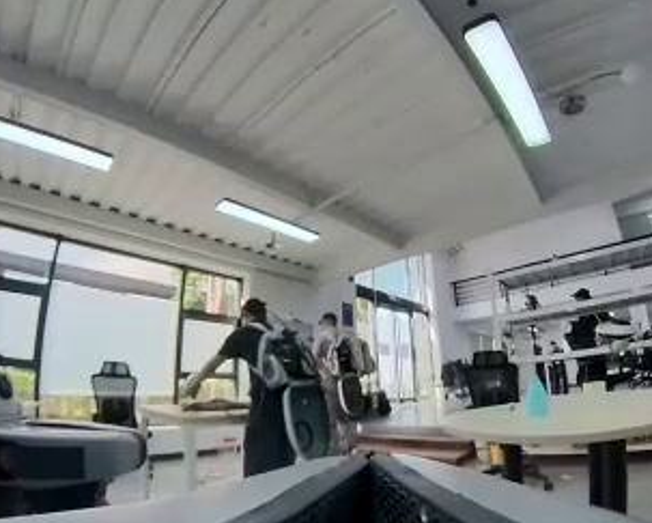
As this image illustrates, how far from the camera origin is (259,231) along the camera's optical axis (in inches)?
177.02

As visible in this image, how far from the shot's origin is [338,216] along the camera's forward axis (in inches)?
147.22

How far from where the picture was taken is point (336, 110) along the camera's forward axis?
2.445 m

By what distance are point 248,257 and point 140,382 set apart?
7.705ft

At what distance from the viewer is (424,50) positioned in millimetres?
1882

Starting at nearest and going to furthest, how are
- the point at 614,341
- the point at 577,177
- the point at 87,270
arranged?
the point at 614,341, the point at 577,177, the point at 87,270

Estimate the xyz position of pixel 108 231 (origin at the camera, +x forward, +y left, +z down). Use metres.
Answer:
(3.884, 2.810, -0.435)

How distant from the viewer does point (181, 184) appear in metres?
3.386

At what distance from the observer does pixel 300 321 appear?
4976 mm

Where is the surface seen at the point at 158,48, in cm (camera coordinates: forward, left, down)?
(186.4, 111.0, -139.6)

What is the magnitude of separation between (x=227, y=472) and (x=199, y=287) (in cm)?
262.4

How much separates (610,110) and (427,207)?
2201 mm

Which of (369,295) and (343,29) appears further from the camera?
(369,295)

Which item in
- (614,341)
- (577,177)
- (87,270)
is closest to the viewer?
(614,341)

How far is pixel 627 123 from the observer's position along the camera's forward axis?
2.092m

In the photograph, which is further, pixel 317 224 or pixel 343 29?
pixel 317 224

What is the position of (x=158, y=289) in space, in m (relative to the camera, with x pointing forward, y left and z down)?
(4.379, 2.376, 0.356)

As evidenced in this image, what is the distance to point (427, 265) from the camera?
6.470 m

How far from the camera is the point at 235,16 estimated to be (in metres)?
1.703

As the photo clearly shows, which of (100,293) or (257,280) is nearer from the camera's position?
(100,293)

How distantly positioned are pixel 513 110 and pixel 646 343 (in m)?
2.132

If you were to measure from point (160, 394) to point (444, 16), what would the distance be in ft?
16.190

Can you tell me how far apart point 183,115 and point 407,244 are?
3.192m
